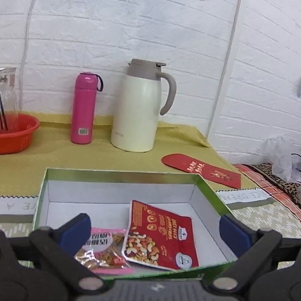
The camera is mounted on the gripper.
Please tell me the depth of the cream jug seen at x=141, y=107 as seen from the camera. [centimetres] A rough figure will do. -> Approximately 61 centimetres.
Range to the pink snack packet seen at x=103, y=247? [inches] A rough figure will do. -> Approximately 10 inches.
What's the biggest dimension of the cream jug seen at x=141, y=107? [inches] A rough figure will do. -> Approximately 10 inches.
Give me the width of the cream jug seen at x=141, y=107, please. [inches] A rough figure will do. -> Approximately 6 inches.
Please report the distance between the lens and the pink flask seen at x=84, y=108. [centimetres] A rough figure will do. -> Approximately 59 centimetres.
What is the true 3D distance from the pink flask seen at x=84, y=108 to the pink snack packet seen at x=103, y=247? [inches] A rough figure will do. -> Approximately 17 inches.
